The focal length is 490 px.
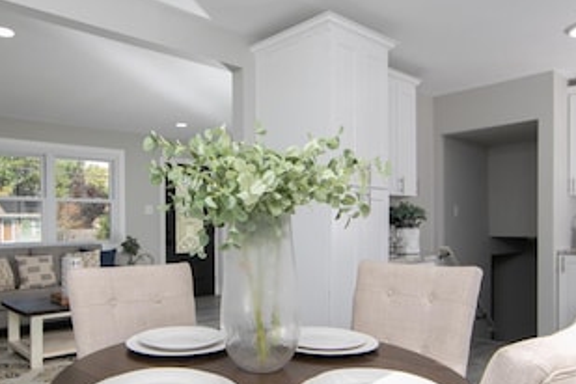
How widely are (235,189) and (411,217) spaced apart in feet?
10.7

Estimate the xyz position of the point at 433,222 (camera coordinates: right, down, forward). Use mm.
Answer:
(1337, 313, 4909)

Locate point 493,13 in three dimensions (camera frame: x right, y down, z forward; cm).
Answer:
(121, -106, 328)

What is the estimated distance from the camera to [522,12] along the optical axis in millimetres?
3271

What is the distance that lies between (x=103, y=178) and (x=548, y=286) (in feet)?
17.3

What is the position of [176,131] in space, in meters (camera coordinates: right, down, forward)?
(-1.55, -0.81, 6.61)

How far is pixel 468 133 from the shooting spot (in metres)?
4.98

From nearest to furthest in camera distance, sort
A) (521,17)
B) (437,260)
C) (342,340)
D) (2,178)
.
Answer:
(342,340) < (521,17) < (437,260) < (2,178)

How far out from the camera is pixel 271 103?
3.31m

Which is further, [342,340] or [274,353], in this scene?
[342,340]

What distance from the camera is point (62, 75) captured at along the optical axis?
13.8 feet

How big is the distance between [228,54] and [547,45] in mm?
2293

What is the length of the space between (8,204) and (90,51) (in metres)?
2.84

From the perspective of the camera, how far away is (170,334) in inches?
59.3

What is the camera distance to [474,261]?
5.41 meters

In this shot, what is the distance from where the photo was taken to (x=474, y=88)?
4856 mm

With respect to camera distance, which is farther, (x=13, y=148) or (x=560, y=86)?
(x=13, y=148)

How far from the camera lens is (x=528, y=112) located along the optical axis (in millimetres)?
4571

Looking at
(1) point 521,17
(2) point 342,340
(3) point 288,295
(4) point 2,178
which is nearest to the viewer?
(3) point 288,295

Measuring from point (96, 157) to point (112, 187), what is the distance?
47 centimetres

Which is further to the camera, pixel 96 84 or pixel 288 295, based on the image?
pixel 96 84

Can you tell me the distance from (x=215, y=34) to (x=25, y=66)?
188 cm

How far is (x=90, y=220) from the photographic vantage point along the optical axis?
6342 millimetres
